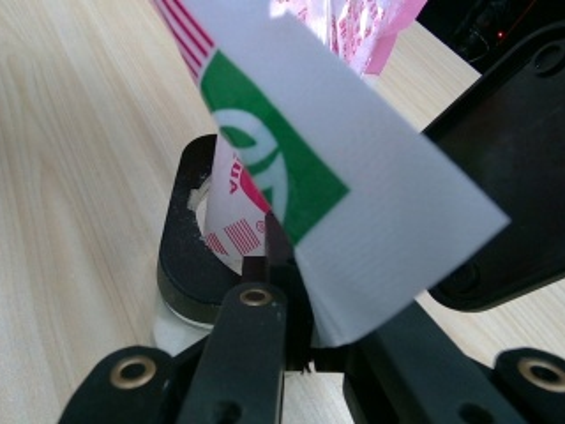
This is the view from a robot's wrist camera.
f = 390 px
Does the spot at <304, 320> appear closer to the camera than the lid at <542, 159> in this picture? yes
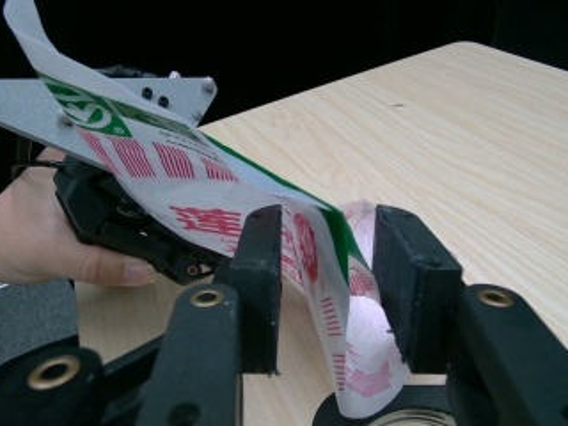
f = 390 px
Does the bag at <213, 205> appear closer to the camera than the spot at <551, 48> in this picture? yes
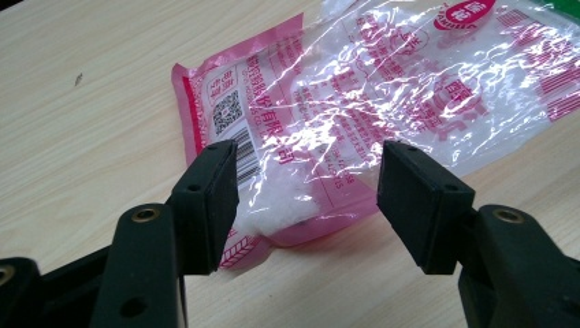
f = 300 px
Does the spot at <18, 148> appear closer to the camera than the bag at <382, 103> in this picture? no
